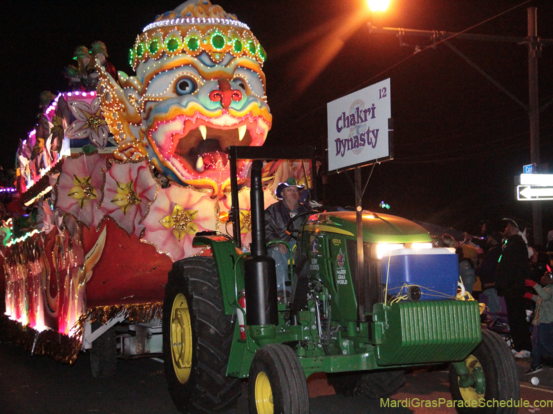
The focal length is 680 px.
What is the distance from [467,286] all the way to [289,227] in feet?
17.8

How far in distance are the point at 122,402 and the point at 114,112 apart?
13.8 feet

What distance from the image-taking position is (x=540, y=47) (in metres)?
12.1

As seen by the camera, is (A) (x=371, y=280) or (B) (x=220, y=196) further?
(B) (x=220, y=196)

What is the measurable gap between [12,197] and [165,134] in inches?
282

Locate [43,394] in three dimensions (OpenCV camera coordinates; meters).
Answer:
(-2.90, 2.34, 8.55)

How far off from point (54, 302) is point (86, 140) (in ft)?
8.05

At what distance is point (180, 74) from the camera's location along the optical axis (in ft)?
30.8

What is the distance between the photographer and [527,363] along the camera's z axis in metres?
9.35

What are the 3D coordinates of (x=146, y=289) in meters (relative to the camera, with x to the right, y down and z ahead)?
(-1.66, 1.06, 8.75)

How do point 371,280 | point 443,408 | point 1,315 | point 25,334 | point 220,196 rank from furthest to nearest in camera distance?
point 1,315
point 25,334
point 220,196
point 443,408
point 371,280

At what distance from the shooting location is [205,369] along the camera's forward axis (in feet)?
20.6

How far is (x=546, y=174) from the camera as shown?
11.9 metres

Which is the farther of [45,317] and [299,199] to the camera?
[45,317]

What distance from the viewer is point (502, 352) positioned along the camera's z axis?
5.30 metres

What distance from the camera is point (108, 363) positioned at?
9.18 m

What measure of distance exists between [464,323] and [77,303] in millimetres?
5552

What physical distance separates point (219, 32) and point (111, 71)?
2152 mm

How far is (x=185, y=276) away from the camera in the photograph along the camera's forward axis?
672 centimetres

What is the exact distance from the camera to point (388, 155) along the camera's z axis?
5.18 m

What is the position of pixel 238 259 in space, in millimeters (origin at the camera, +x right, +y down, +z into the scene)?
(-353, 490, 6414)

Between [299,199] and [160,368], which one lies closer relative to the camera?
[299,199]

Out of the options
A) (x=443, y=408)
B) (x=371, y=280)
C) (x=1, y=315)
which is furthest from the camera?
(x=1, y=315)
